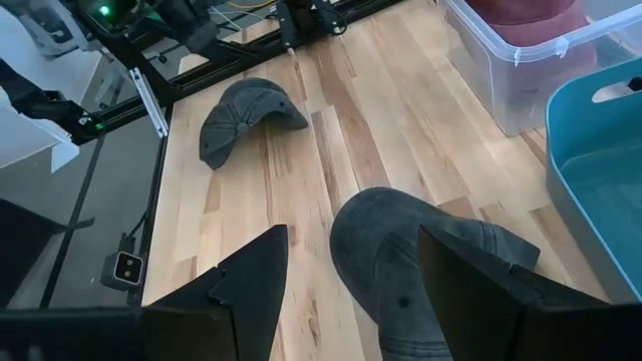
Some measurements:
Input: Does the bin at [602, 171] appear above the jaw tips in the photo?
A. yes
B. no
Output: A
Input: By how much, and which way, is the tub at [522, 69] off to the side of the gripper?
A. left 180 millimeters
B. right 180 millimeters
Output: B
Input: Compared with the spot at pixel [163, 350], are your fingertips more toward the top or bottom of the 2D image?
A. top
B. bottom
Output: A
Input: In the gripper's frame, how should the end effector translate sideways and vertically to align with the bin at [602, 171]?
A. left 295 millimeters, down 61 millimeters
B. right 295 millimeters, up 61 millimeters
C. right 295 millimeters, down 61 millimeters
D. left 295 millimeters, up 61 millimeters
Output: C
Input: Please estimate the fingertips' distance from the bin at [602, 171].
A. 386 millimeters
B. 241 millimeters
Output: A
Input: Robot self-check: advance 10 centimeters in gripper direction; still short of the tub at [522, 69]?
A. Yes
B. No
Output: A
